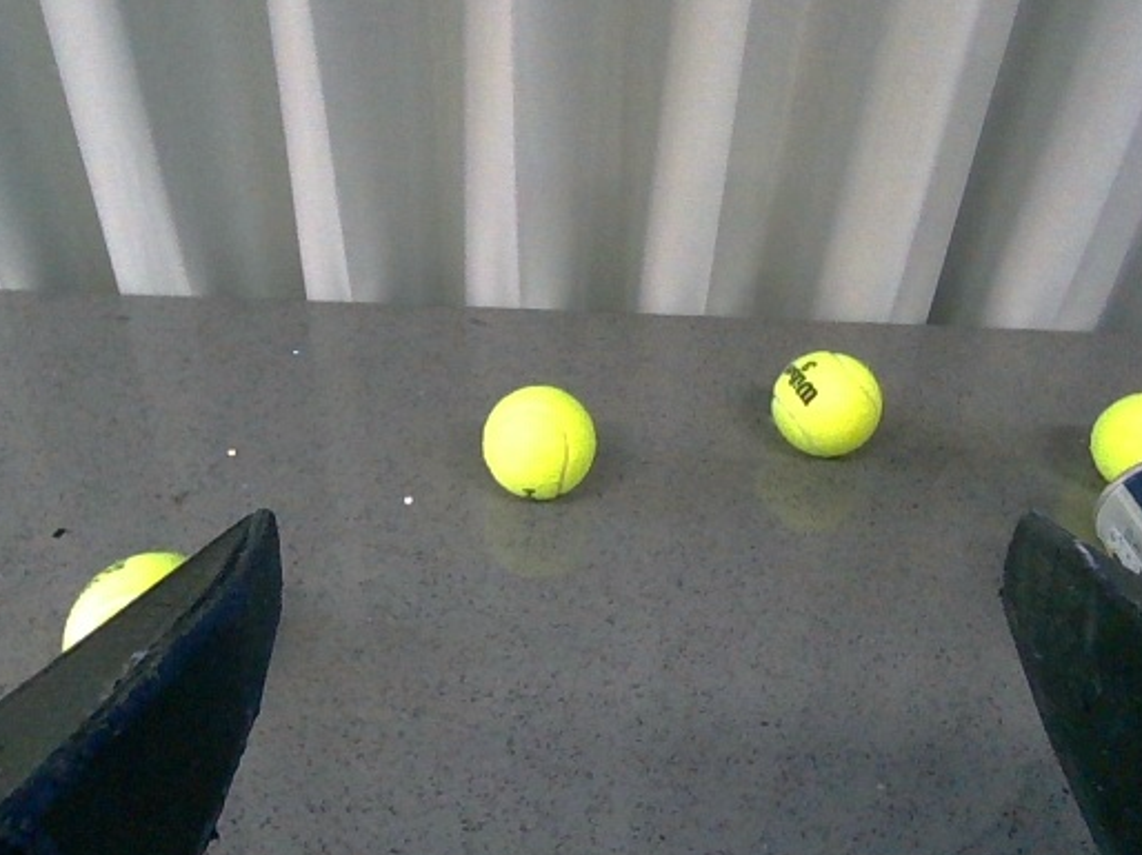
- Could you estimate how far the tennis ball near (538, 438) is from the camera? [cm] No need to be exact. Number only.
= 51
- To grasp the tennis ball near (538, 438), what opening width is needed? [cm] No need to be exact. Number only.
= 7
